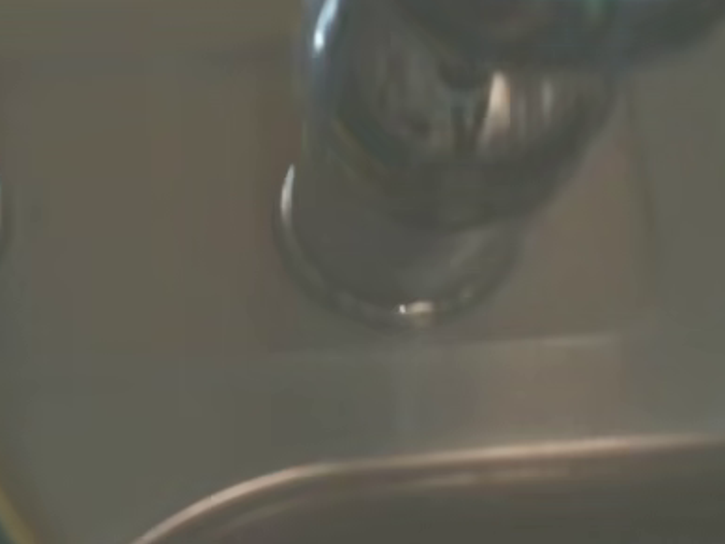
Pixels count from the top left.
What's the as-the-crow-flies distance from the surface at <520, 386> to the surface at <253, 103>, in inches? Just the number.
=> 3.3
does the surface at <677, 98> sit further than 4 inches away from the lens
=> Yes
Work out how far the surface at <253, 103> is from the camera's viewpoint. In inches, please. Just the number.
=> 9.5
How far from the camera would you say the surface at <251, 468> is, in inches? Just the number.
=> 8.8
